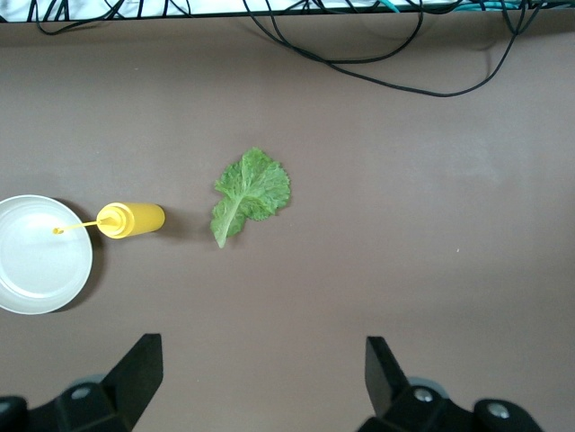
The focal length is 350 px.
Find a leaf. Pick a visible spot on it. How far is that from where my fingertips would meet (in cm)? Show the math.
Where the fingertips would meet: at (266, 344), depth ≈ 16.4 cm
Leaf: at (254, 184), depth ≈ 58.7 cm
Ahead = object depth - fingertip depth = 58.7 - 16.4 = 42.3 cm
Right of the fingertips ≈ -4.8 cm
Down from the fingertips ≈ -11.6 cm
Straight-line distance = √(ahead² + right² + down²) = √(42.3² + (-4.8)² + (-11.6)²) = 44.1 cm
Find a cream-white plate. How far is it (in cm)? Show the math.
Pixel: (45, 265)
Edges: (46, 197), (46, 312)
Size in the image = 312 - 197 = 115 px
Physical size ≈ 19.2 cm
Distance = focal length · physical size / size in the image = 350 · 19.2 / 115 = 58.4 cm
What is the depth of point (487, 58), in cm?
61.2
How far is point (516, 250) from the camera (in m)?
0.620
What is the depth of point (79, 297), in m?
0.598
